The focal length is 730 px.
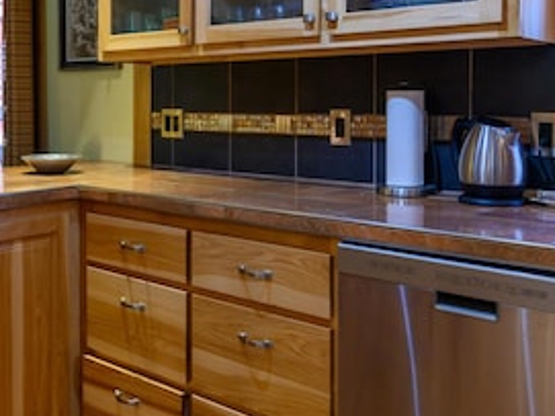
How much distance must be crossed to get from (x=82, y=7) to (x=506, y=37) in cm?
186

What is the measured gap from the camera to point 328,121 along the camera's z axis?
2.33 meters

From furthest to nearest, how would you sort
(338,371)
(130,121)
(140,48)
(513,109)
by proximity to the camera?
(130,121) > (140,48) > (513,109) > (338,371)

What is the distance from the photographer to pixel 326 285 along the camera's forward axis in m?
1.69

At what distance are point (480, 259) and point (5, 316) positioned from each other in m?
1.29

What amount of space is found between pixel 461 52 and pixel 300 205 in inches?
26.3

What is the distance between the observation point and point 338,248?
165 cm

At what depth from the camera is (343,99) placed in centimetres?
231

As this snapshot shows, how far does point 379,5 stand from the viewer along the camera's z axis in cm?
194

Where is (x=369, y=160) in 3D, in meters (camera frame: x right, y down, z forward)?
(0.27, -0.14, 2.26)

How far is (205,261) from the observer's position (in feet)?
6.22

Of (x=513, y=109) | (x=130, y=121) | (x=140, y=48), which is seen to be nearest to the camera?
(x=513, y=109)

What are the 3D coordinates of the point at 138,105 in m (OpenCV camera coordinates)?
(-0.56, -0.41, 2.85)

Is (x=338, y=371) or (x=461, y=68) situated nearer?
(x=338, y=371)

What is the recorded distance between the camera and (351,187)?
2270 millimetres

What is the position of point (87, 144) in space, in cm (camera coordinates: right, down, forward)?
(-83, -28, 309)

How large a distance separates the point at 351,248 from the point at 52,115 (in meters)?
2.03

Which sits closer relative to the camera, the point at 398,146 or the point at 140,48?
the point at 398,146

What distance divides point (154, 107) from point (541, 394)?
182 centimetres

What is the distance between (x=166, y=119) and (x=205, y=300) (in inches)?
41.4

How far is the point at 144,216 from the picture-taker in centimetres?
202

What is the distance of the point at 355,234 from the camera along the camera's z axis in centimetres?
162
